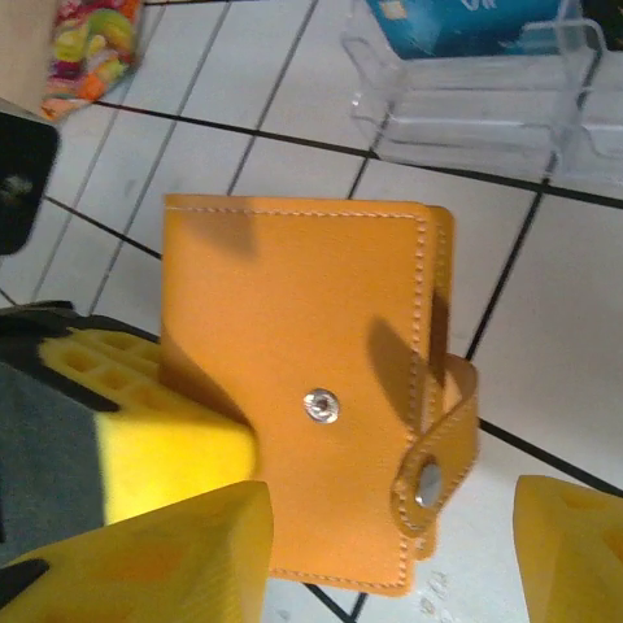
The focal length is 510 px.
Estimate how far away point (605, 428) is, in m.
0.180
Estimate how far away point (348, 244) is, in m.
0.122
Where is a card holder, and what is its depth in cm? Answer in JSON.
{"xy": [305, 305], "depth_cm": 12.6}
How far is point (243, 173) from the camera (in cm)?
32.7
